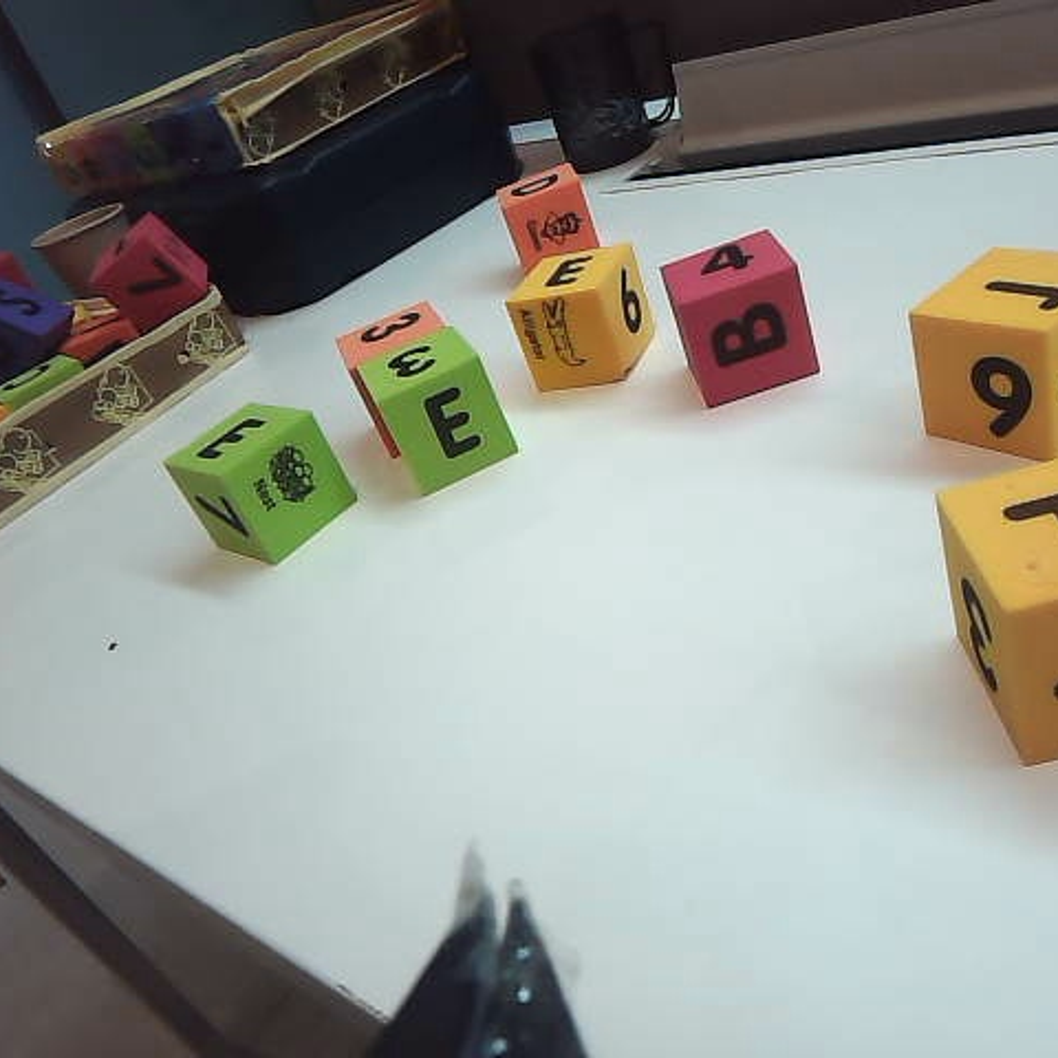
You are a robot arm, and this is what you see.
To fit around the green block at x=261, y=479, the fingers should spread 0.067 metres.
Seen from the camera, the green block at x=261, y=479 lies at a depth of 0.432 metres.
